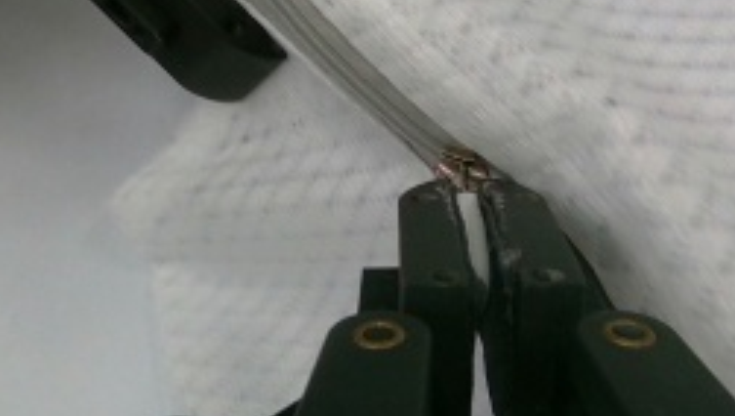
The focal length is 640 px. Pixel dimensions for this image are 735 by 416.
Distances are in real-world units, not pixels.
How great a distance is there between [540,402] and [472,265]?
21 millimetres

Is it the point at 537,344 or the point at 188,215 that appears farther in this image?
the point at 188,215

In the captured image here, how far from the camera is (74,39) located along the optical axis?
0.21 metres

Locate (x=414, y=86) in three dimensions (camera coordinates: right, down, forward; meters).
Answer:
(0.008, -0.020, 0.105)

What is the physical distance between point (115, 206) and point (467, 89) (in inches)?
4.27

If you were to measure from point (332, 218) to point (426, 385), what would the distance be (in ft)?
0.24

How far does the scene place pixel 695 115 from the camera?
122 mm

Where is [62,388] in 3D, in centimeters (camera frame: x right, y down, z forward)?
(-7.4, 4.4, 16.2)

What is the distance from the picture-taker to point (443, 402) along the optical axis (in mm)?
76

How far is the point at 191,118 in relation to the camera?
169mm

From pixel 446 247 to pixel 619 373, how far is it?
28 millimetres

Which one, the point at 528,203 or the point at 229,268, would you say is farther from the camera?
the point at 229,268

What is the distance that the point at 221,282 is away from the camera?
156 mm

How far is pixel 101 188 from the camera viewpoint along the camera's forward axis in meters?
0.18

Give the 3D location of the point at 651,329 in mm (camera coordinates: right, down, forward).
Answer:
(32, 14, 69)

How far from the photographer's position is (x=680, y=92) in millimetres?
125

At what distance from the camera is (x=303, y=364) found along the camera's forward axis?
12.7 cm

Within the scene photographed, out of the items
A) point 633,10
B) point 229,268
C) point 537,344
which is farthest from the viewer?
point 229,268

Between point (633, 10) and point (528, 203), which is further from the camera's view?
point (633, 10)

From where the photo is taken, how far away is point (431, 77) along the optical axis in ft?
0.34

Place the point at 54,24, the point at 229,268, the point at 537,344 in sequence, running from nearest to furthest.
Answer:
the point at 537,344 < the point at 229,268 < the point at 54,24

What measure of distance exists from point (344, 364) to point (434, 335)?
14 millimetres

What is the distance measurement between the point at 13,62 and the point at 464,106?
6.84 inches
